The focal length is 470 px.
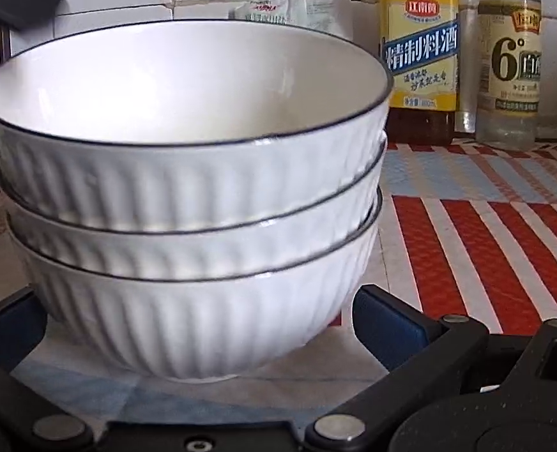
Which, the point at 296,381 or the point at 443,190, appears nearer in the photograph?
the point at 296,381

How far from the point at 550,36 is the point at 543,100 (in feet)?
0.233

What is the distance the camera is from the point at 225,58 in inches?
6.10

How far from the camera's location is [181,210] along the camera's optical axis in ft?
0.262

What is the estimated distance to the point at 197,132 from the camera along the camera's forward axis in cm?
16.1

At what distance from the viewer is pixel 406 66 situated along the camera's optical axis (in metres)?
0.397

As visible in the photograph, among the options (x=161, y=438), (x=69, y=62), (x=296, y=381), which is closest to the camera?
(x=161, y=438)

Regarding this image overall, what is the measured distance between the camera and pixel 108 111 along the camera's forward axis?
14.5 centimetres

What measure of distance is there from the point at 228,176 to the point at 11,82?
84mm

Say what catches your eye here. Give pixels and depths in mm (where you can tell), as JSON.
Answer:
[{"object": "yellow-labelled bottle", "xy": [420, 23], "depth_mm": 379}, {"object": "clear bottle", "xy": [510, 29]}]

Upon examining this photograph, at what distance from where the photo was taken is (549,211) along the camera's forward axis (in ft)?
0.935

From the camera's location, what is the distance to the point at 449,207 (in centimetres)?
29.1

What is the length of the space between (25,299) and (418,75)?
0.381 meters

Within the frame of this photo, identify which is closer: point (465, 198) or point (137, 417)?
point (137, 417)

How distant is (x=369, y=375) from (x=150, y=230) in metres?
0.106

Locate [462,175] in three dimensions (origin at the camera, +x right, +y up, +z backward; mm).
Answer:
(143, 35, -345)

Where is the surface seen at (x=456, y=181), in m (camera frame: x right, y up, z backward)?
(0.133, 0.030, -0.334)

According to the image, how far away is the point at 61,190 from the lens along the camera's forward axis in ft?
0.265
